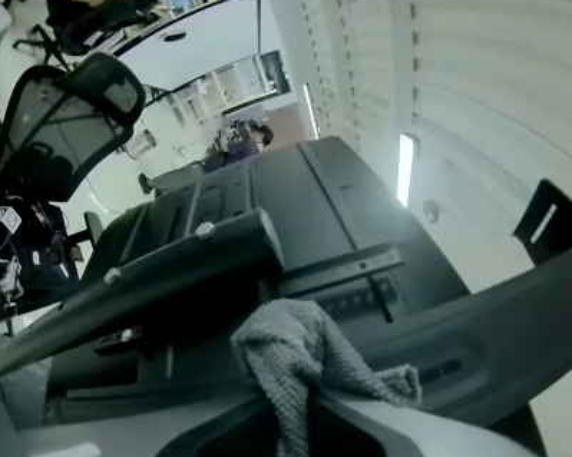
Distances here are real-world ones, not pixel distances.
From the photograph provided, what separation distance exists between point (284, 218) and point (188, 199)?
15.0 cm

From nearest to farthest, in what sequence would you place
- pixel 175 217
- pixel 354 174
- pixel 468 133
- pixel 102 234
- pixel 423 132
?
1. pixel 175 217
2. pixel 354 174
3. pixel 102 234
4. pixel 468 133
5. pixel 423 132

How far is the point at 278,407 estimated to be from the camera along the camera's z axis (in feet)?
0.23

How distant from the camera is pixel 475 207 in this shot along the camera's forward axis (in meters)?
1.41

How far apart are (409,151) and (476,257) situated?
3.425ft

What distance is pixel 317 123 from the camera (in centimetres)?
446.7

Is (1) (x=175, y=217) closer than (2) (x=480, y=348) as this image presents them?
No

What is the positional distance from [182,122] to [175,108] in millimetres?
332

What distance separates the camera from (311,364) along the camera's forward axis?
85mm

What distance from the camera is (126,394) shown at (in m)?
0.12

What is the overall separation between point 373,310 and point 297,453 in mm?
173

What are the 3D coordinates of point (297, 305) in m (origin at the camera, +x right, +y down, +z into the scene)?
(0.006, 0.040, 0.108)

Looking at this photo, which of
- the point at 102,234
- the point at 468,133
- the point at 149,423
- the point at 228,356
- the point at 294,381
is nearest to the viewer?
the point at 149,423

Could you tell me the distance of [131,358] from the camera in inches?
5.77

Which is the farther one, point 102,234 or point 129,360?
point 102,234

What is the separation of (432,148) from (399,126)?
41.2 centimetres

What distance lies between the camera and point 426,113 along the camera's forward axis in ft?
5.64

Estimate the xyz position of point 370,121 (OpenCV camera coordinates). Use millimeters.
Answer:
(1133, -1529, 2855)

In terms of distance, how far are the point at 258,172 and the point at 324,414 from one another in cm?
49.4

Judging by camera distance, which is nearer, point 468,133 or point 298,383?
point 298,383

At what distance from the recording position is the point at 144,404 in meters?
0.11

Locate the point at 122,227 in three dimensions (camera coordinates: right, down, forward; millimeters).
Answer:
(-436, -22, 518)

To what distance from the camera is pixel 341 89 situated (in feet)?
10.41
